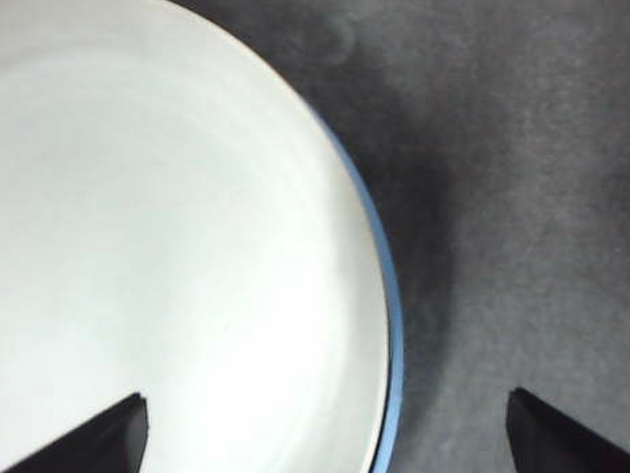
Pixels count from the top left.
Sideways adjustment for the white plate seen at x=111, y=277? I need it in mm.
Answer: 77 millimetres to the left
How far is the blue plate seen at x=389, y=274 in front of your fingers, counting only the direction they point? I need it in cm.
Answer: approximately 5.0 centimetres
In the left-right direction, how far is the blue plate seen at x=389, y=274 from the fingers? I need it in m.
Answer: 0.016 metres to the right
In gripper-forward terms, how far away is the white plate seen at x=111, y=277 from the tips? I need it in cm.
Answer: approximately 9.7 centimetres
